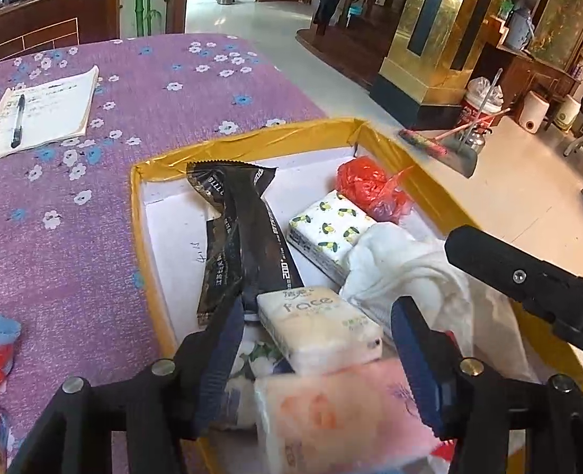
- camera-to-point x=128, y=385 distance: 0.07 meters.
- nearer item, point x=504, y=66 vs point x=122, y=110: Point x=122, y=110.
- distance camera to point x=362, y=393: 0.14 meters.
- point x=493, y=141 distance from lens: 2.21 meters.
- closer: point x=455, y=46 or point x=338, y=9: Point x=455, y=46.
